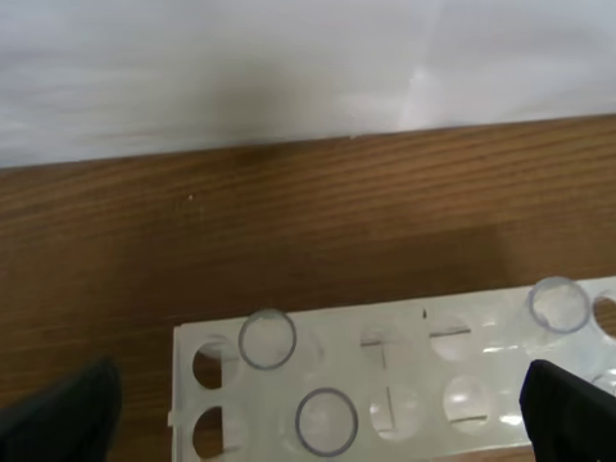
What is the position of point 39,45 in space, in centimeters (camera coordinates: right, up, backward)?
(-13.5, 9.4, -21.2)

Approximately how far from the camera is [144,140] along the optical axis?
287mm

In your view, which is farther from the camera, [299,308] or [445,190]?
[445,190]

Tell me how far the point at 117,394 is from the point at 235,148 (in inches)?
8.68

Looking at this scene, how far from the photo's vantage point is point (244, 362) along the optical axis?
153mm

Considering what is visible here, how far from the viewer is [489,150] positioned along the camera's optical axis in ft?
0.962

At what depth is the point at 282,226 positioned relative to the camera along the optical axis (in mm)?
272

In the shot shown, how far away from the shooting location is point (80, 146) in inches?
11.27

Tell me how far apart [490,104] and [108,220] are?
0.892ft

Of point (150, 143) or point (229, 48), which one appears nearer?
point (229, 48)

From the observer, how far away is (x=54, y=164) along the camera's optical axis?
0.969 feet

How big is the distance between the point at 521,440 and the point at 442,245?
0.140 metres

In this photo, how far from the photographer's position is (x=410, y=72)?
0.253 meters

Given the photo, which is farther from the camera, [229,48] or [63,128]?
[63,128]

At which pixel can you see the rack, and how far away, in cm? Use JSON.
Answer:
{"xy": [431, 372], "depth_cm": 14.9}

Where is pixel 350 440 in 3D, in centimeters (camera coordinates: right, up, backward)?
(1.5, -7.2, -14.2)

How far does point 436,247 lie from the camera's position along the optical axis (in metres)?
0.264

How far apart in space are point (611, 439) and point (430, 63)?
0.749 feet
